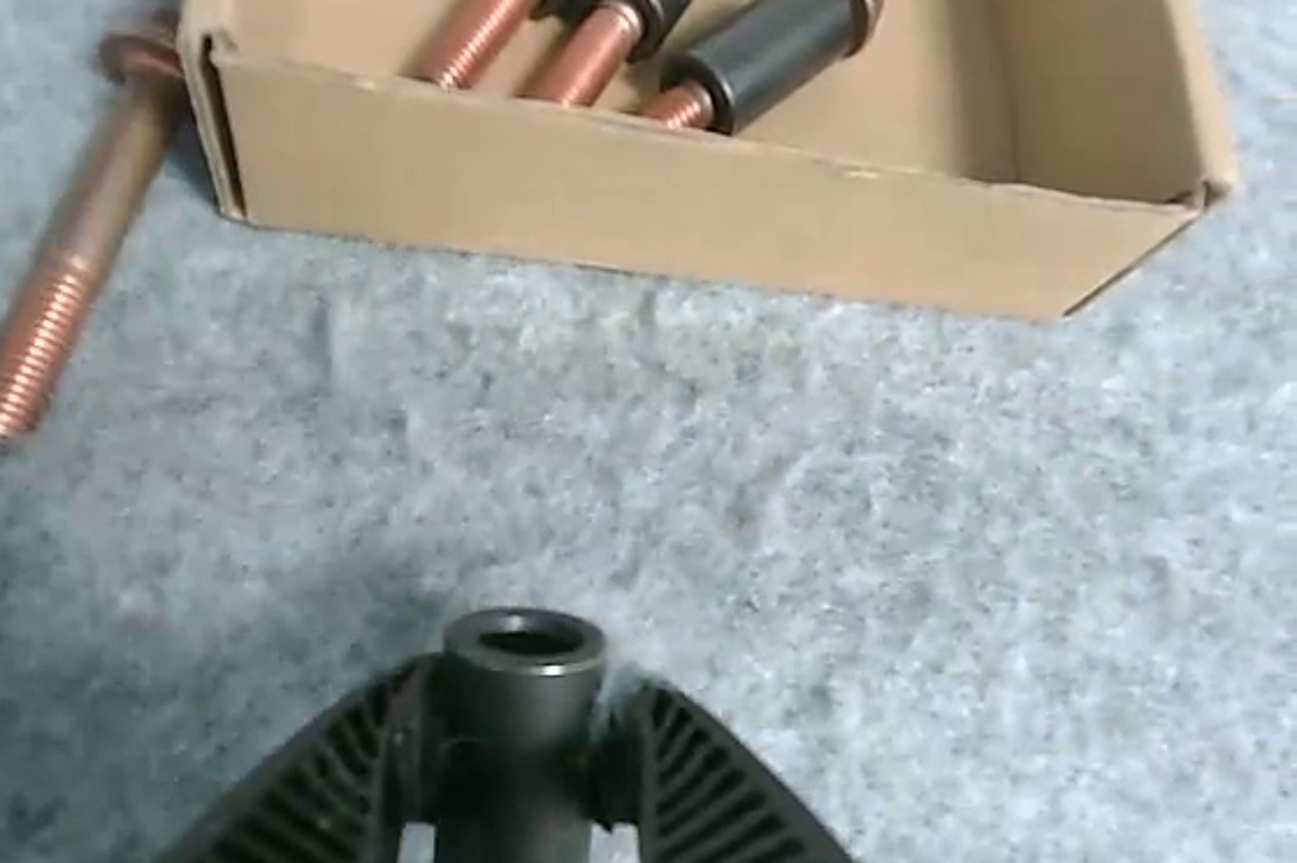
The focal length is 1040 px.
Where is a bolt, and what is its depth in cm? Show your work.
Position in the image: (61, 286)
Edges: (6, 445), (165, 17)
Apparent size = √((165 − 6)² + (445 − 17)²) = 457 px
Real size ≈ 7.4 cm
Depth = focal length × real size ÷ apparent size = 1040 × 7.4 ÷ 457 = 16.8 cm
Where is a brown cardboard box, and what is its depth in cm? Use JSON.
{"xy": [1026, 135], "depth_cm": 20.7}
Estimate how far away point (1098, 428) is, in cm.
19.0
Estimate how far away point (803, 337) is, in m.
0.185
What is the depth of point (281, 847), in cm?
9.1
